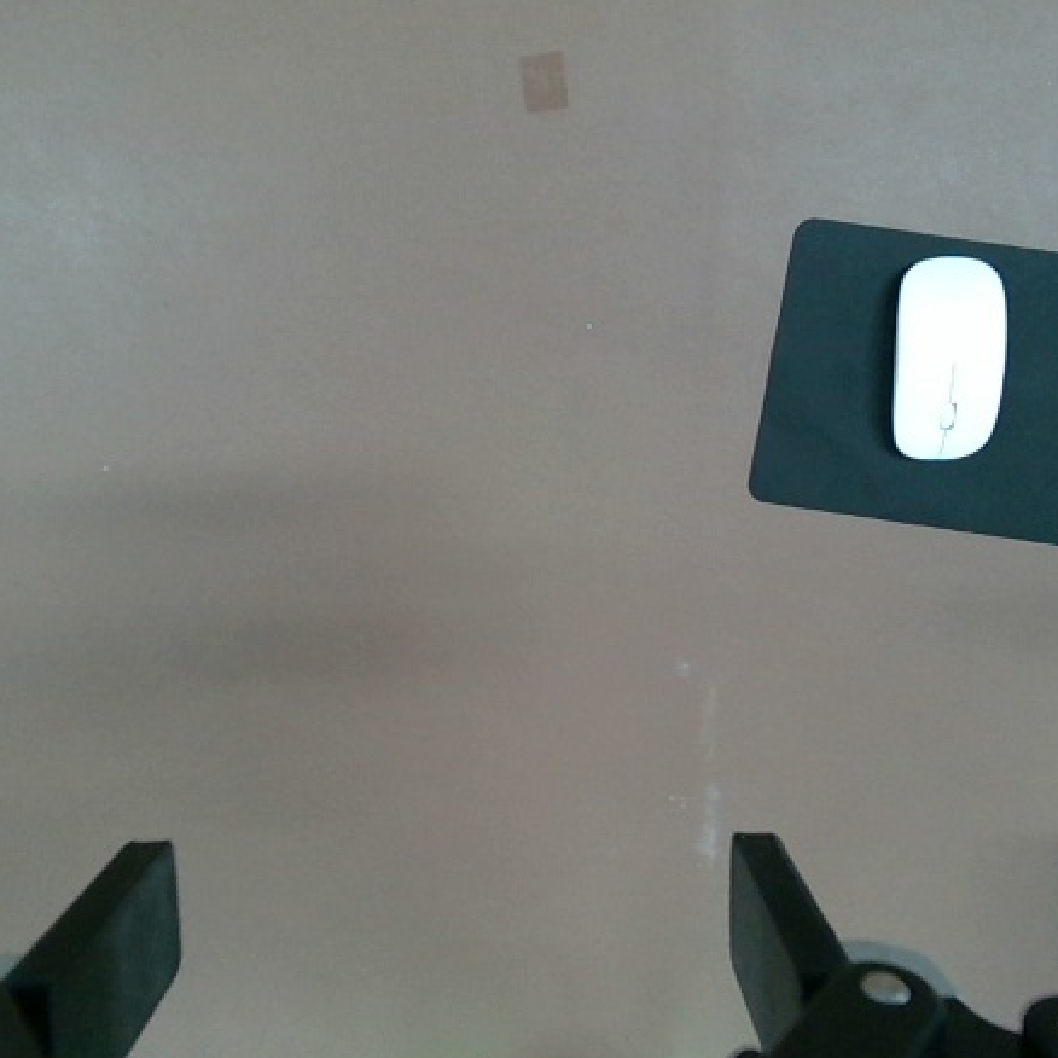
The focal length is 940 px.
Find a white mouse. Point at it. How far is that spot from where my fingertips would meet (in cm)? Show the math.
Where the fingertips would meet: at (458, 854), depth ≈ 16.4 cm
White mouse: at (952, 310), depth ≈ 50.3 cm
Forward = object depth - fingertip depth = 50.3 - 16.4 = 33.9 cm
Right of the fingertips ≈ 24.6 cm
Down from the fingertips ≈ -16.5 cm
Distance = √(forward² + right² + down²) = √(33.9² + 24.6² + (-16.5)²) = 45.0 cm
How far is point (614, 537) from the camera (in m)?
0.56
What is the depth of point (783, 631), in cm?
56.9
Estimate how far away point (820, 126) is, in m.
0.51
